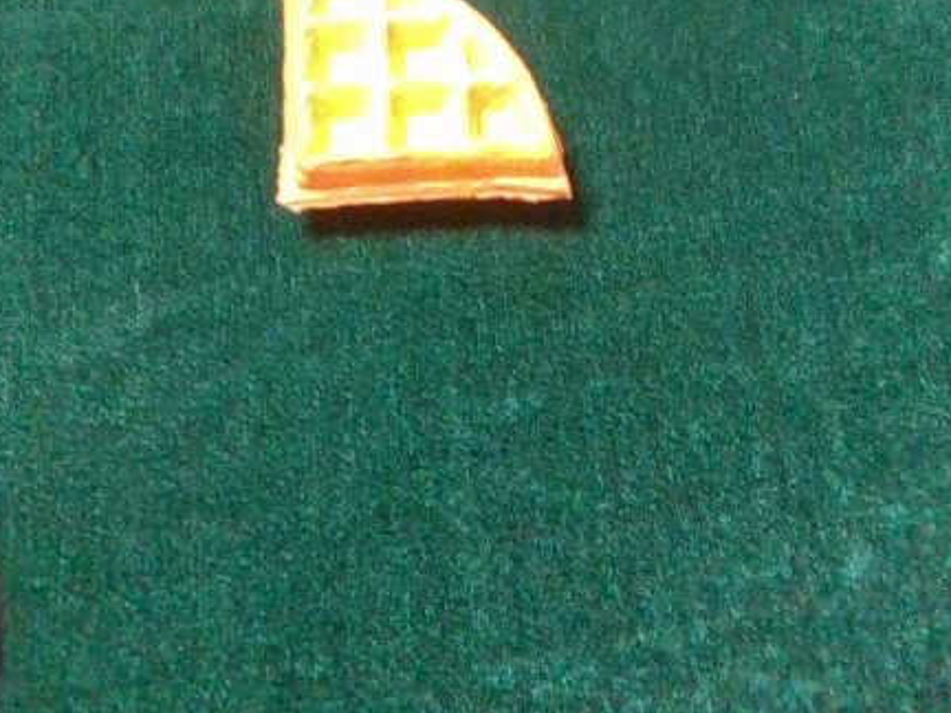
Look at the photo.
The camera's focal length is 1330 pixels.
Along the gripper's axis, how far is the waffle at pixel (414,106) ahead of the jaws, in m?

about 0.27 metres

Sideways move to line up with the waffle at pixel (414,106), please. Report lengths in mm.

14 millimetres left

